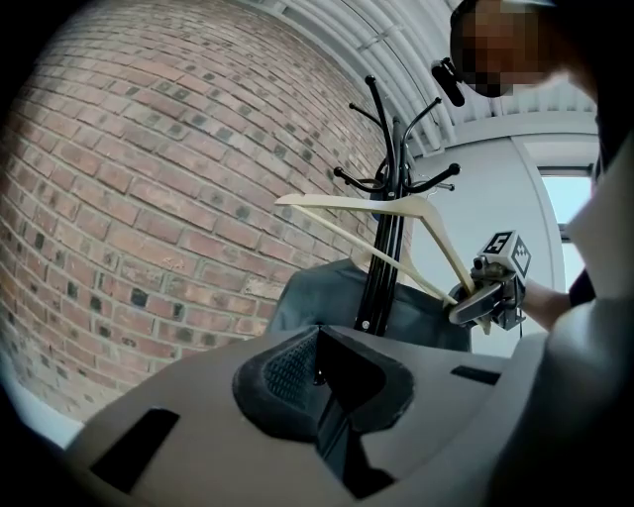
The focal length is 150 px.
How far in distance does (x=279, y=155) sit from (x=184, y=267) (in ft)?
1.378

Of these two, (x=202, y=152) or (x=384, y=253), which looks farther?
(x=202, y=152)

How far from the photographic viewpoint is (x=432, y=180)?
0.708 ft

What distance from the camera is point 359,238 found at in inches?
26.40

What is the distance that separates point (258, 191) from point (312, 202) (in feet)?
0.800

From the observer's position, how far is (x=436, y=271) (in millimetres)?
939

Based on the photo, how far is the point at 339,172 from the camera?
29.4cm

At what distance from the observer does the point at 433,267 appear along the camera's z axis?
96.2 centimetres

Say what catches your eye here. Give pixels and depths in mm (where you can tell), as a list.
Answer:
- grey garment (327,298): 342 mm
- black coat rack (386,248): 254 mm
- pale wooden clothes hanger (396,210)

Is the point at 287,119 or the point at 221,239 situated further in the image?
the point at 287,119

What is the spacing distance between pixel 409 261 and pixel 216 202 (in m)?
0.483

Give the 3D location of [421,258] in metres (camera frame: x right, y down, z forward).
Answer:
(0.813, 0.046, 1.042)

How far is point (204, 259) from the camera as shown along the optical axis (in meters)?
0.314

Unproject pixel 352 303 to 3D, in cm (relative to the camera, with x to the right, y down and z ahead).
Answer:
(7.5, 11.2, 31.7)

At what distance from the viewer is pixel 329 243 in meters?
0.560

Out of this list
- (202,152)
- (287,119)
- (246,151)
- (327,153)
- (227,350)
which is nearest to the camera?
(227,350)

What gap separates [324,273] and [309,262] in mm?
150

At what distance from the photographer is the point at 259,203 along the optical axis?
1.293 ft
